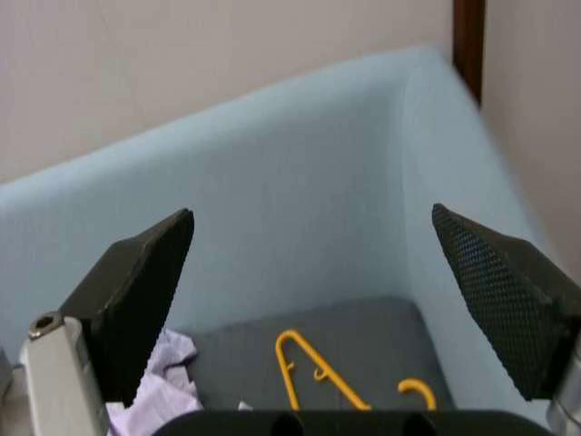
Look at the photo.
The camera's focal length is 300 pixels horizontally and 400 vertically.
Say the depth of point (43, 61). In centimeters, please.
Looks like 62.1 centimeters.
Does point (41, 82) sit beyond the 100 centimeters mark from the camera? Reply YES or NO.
NO
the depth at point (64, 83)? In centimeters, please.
It's roughly 63.7 centimeters from the lens.
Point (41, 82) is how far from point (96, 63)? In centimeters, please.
Estimated: 13.7 centimeters.
